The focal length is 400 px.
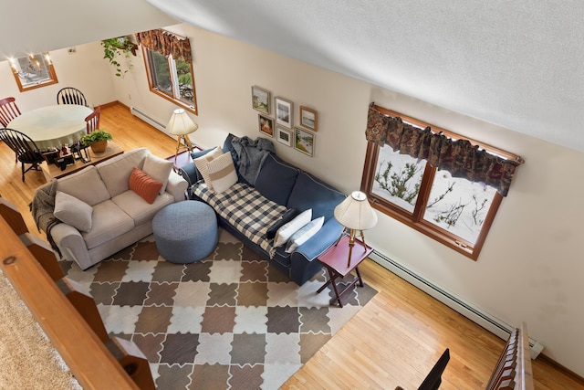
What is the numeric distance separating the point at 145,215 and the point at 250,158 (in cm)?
150

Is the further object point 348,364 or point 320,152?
point 320,152

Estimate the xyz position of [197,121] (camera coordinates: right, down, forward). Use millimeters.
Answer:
(-1514, -1185, 6410)

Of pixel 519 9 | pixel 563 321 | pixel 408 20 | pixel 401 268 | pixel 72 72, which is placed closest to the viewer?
pixel 519 9

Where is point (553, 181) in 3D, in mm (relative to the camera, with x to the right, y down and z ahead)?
(2034, -106, 3111)

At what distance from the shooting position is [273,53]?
4695 millimetres

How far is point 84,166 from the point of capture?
560 centimetres

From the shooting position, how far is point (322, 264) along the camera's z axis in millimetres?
4188

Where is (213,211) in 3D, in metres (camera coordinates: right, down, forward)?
(-0.97, 0.20, 4.94)

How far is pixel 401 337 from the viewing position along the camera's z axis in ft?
13.2

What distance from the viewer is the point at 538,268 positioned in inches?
137

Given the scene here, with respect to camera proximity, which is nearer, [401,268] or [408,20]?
[408,20]

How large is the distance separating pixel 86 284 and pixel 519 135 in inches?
178

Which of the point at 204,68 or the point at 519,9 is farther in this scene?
the point at 204,68

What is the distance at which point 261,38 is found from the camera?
3.39m

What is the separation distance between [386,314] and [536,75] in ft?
10.8

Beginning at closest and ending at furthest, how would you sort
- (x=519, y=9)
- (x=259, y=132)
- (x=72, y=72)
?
(x=519, y=9), (x=259, y=132), (x=72, y=72)

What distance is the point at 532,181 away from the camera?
322 cm

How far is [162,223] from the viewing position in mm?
4676

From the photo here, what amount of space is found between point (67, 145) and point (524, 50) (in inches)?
237

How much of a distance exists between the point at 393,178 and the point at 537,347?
2.07 m

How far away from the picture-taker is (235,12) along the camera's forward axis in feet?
9.16

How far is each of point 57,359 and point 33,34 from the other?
3.23 m
